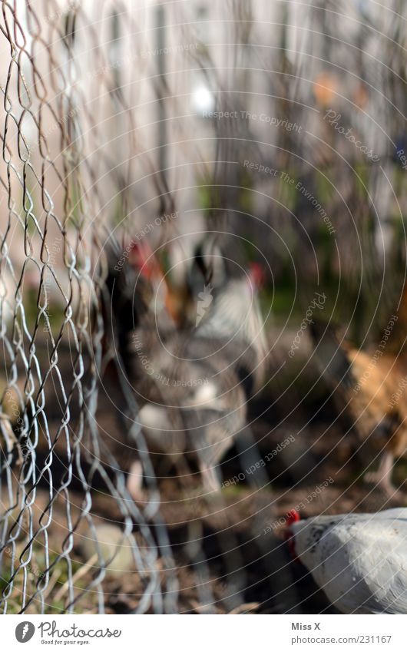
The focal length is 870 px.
With the gripper opened to 40 centimetres, will the chicken at 193,369 fit between the fingers? (yes/no)
=> Yes
How far does the camera sit from the brown chicken at 371,392?
=> 138 centimetres
What's the camera depth reading for the chicken at 193,369?
=> 144 centimetres
